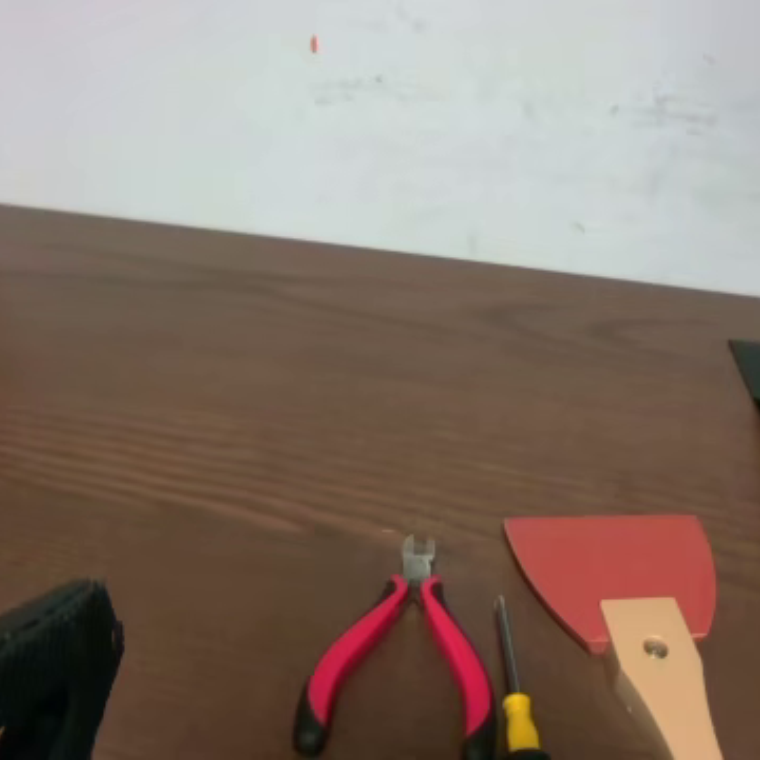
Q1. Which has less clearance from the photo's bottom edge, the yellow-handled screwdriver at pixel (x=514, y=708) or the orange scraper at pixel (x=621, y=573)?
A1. the yellow-handled screwdriver

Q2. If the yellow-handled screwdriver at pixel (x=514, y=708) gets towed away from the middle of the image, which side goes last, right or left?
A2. left

